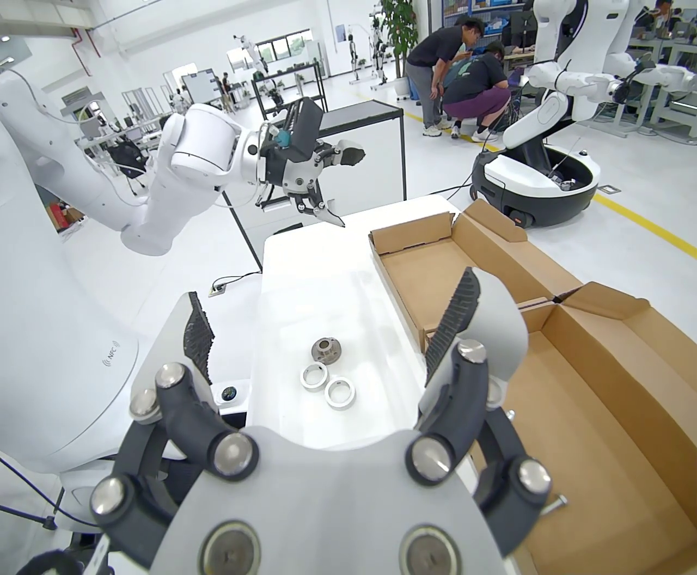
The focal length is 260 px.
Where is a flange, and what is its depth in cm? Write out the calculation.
Position in the image: (327, 350)
Edges: (313, 344), (340, 356)
Apparent size = √((340 - 313)² + (356 - 344)²) = 30 px
True size ≈ 5.3 cm
Depth = focal length · true size / apparent size = 260 · 5.3 / 30 = 45.9 cm
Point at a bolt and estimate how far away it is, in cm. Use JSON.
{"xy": [552, 505], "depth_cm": 26.1}
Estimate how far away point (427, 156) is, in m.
2.98
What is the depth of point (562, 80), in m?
1.05
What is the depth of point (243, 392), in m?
0.46
